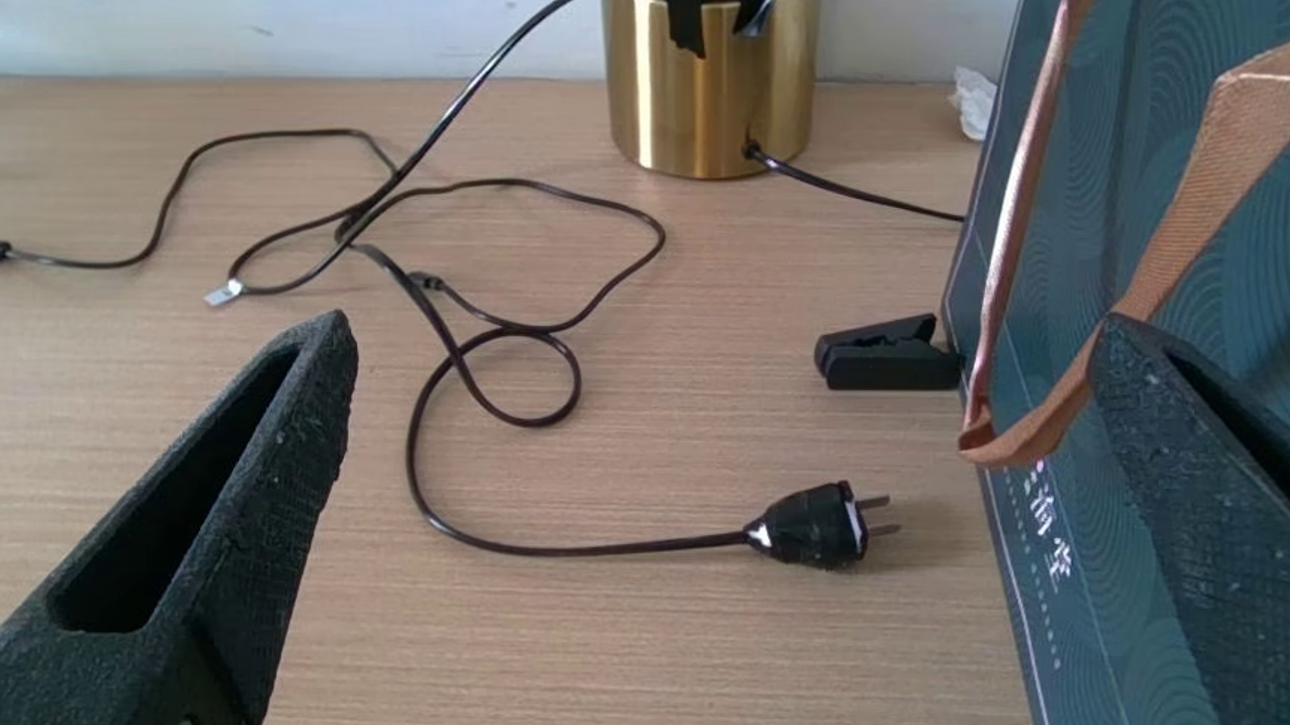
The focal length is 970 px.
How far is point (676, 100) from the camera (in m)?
0.52
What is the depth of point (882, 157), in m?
0.56
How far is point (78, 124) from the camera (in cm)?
60.8
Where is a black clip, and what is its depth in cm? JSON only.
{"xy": [873, 359], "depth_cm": 43.1}
